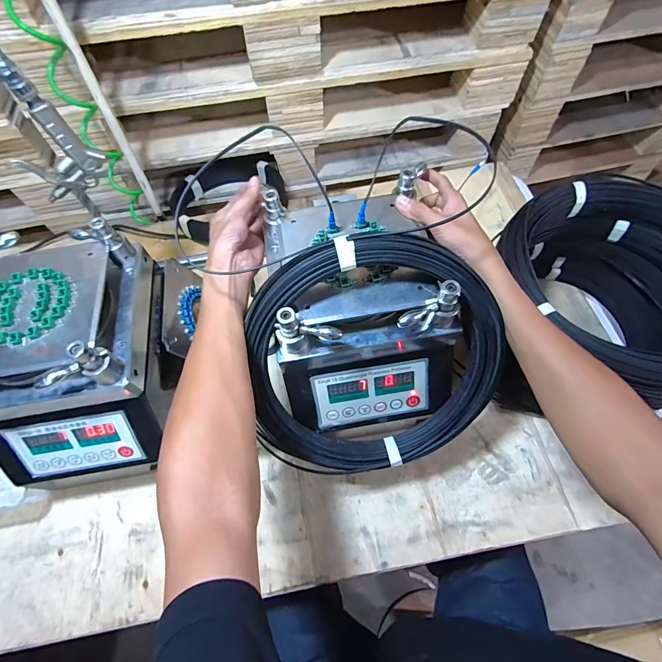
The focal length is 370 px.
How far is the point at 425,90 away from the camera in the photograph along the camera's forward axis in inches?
35.79

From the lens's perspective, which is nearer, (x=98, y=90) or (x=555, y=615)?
(x=98, y=90)

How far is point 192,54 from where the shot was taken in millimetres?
792

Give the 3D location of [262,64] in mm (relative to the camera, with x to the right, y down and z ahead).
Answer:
(-133, -511, 690)

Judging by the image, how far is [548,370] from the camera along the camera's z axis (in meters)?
0.382

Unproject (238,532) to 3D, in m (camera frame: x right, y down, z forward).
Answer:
(-0.067, 0.143, 0.265)

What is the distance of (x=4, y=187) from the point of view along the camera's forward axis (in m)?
0.844

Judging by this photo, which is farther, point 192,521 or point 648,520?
point 648,520

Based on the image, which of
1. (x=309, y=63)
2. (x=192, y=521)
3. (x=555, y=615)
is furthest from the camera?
(x=555, y=615)

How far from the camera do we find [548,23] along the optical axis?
29.65 inches

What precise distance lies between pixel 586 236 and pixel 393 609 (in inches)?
46.32

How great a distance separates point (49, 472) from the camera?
1.644ft

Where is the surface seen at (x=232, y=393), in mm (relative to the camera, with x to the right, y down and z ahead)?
(-92, 58, 341)

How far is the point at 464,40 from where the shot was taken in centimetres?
76.6

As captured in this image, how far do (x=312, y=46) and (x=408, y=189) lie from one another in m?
0.429

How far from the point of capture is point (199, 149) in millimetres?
838

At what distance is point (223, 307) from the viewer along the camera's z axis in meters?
0.399

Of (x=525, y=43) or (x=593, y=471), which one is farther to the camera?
(x=525, y=43)

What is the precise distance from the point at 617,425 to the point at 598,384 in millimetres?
39

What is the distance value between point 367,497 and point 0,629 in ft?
1.807

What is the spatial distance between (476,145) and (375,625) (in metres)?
1.412

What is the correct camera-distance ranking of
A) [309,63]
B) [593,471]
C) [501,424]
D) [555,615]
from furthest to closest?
[555,615] > [309,63] > [501,424] > [593,471]

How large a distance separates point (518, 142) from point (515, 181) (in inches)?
7.05
